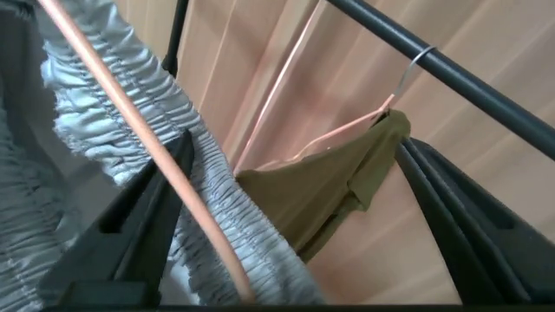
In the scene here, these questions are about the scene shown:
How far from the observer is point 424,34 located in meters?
0.434

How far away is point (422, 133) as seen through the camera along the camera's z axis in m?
0.517

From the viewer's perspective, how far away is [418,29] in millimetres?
436

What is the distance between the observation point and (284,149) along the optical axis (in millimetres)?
823

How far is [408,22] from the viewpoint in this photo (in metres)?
0.442

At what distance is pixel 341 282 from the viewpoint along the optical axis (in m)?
0.851
